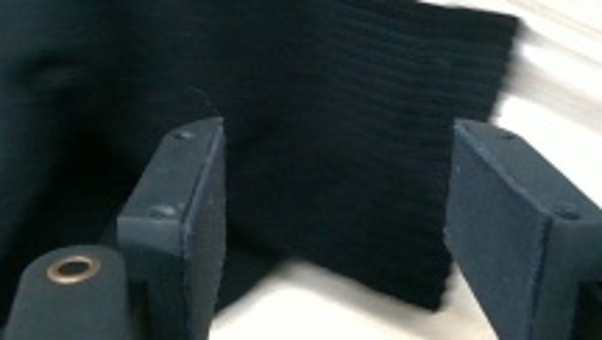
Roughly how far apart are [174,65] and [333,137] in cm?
4.7

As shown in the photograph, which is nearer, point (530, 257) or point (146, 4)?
point (530, 257)

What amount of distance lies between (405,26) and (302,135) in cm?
3.9

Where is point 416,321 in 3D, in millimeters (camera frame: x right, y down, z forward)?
(27, 35, 144)

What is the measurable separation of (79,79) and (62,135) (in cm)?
1.6

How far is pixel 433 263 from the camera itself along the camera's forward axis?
0.476ft

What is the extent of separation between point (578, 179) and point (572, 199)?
0.249 ft

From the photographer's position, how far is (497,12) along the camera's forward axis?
0.153 m

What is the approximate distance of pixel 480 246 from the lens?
0.091m

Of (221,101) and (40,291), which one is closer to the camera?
(40,291)

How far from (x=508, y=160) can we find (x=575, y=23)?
0.274 ft

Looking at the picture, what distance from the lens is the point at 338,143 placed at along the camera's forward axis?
15.3 cm

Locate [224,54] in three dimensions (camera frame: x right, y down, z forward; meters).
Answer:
(-0.020, -0.031, 0.160)

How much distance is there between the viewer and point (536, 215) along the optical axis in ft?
0.240

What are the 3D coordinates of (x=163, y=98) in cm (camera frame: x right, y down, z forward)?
(-3.7, -1.9, 16.1)

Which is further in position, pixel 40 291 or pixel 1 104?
pixel 1 104

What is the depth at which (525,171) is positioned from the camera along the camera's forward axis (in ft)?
0.272

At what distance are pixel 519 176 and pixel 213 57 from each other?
0.326 feet

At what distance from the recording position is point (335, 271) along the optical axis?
0.486 ft

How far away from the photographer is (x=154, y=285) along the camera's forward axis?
0.072 metres

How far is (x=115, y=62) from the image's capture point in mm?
161
